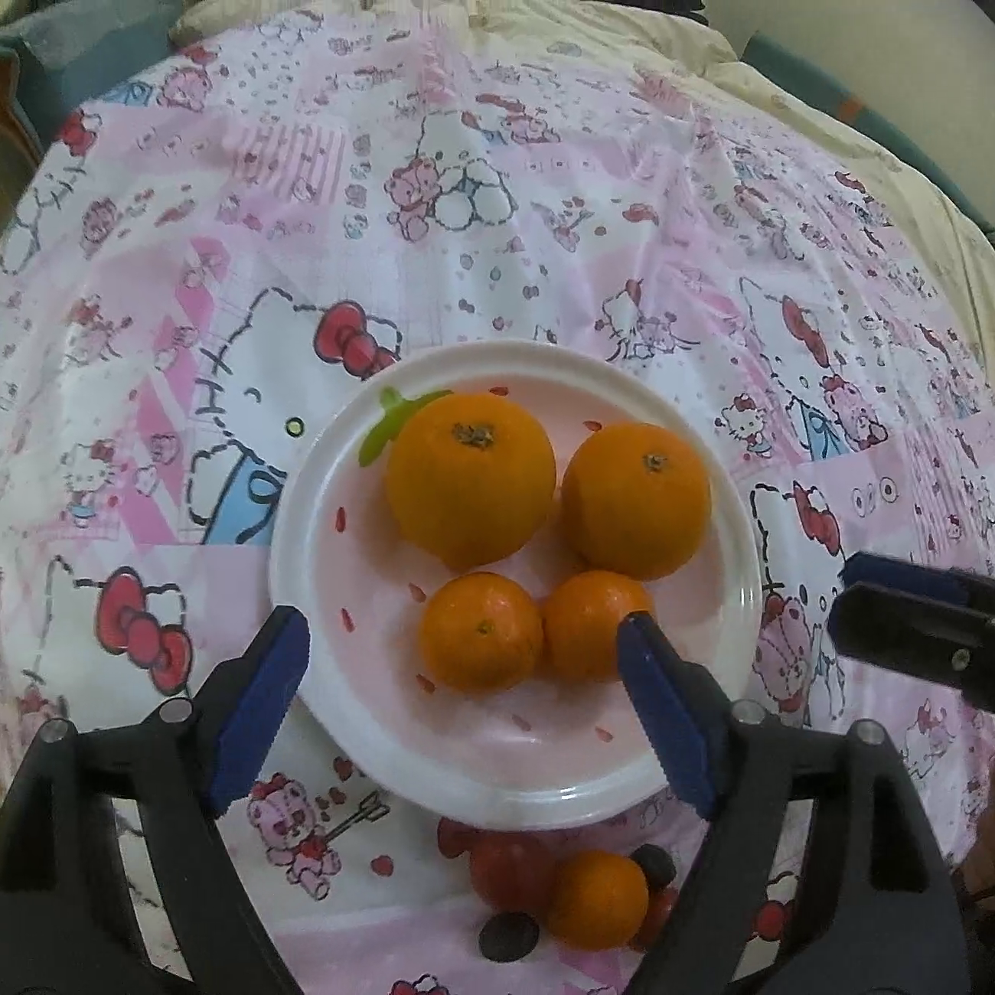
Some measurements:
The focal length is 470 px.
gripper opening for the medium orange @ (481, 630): 4.2 cm
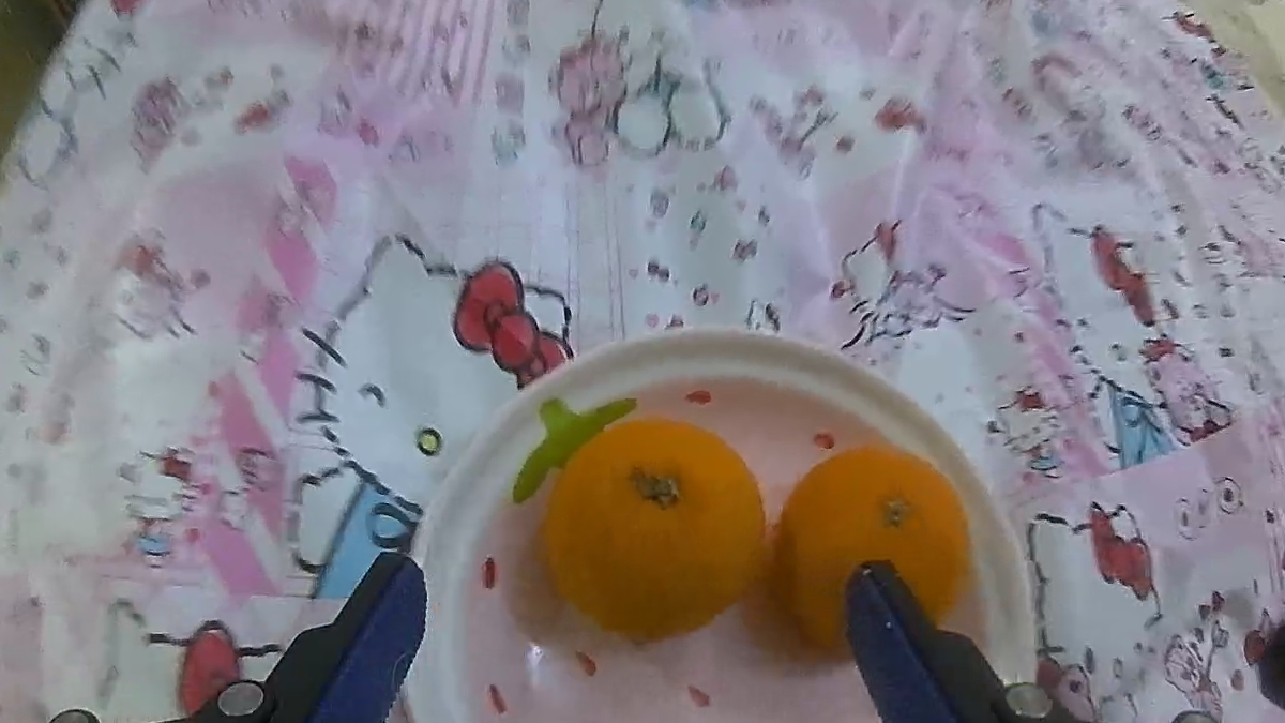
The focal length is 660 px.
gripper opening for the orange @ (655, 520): 6.1 cm
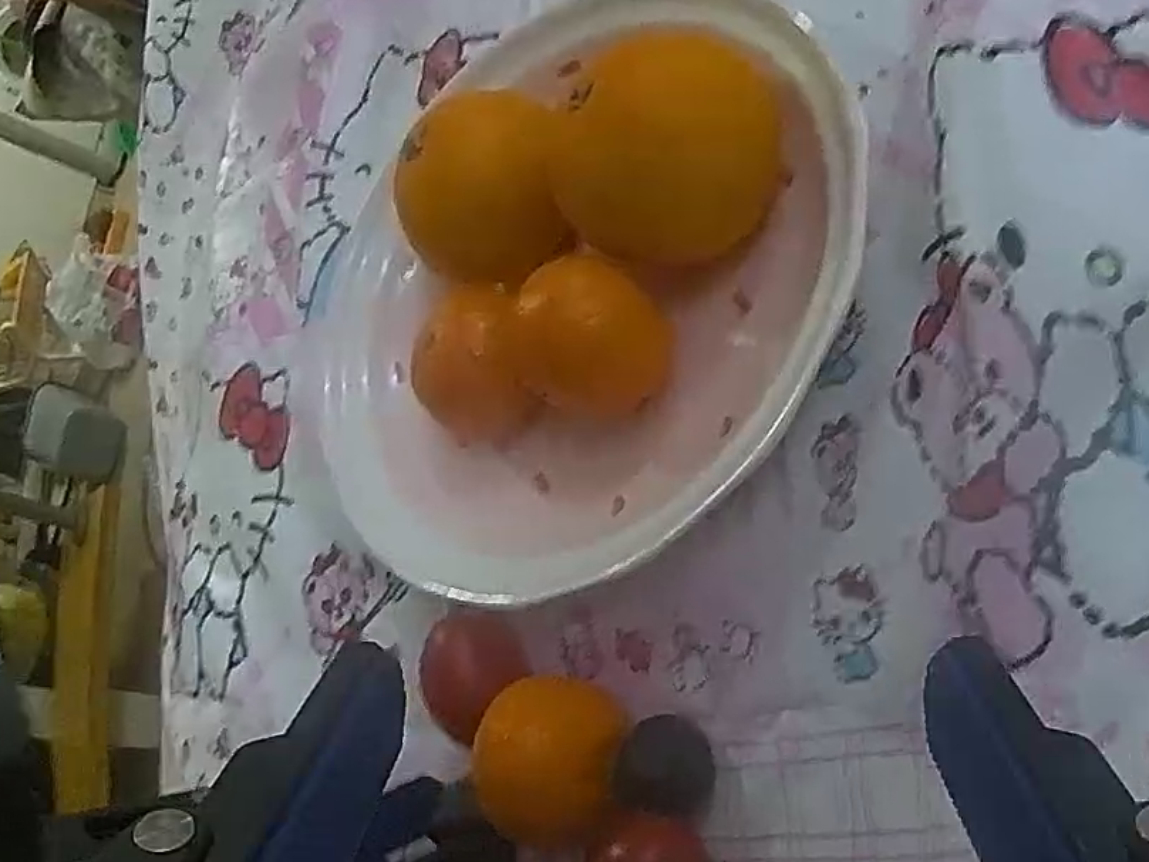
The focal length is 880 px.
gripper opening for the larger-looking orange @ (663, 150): 5.8 cm
